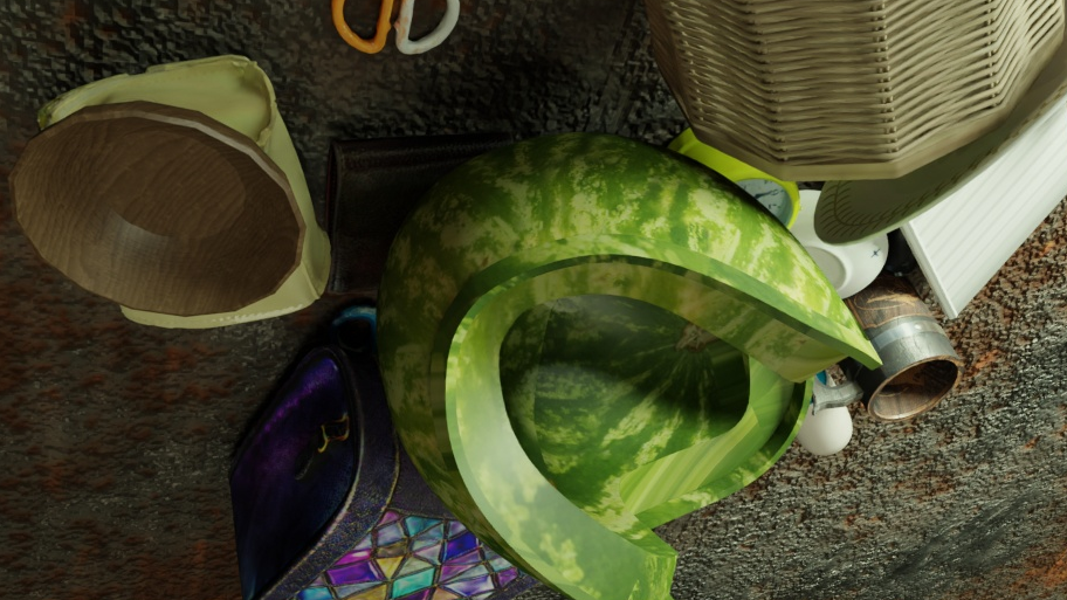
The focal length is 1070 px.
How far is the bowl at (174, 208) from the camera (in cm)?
46.1
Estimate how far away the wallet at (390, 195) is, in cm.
61.7
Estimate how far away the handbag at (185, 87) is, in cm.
53.2
